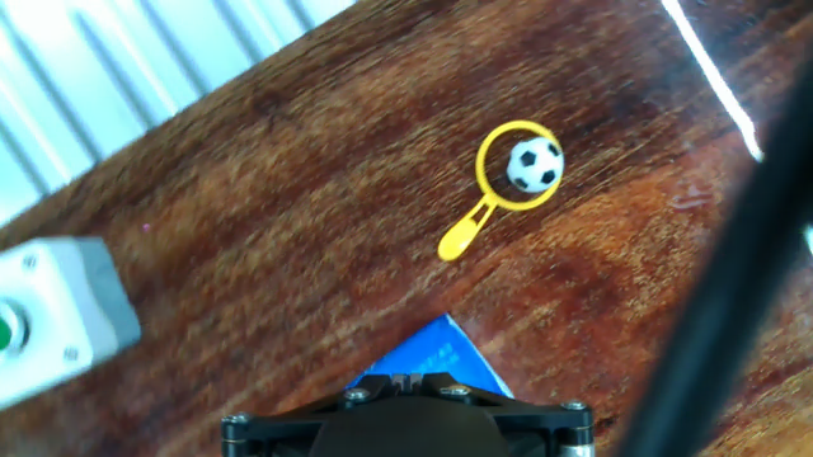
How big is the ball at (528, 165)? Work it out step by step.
Physical span: about 3.4 cm
Opposite edges: (508, 165), (563, 165)
Apparent span = 563 - 508 = 55 px
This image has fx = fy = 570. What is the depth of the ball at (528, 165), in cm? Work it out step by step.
Depth = focal length * physical span / apparent span = 570 * 3.4 / 55 = 35.2 cm
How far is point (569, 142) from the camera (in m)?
0.400
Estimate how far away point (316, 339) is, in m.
0.388
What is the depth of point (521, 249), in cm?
39.9
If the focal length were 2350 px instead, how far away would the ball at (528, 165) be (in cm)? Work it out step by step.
Depth = focal length * physical span / apparent span = 2350 * 3.4 / 55 = 145.3 cm
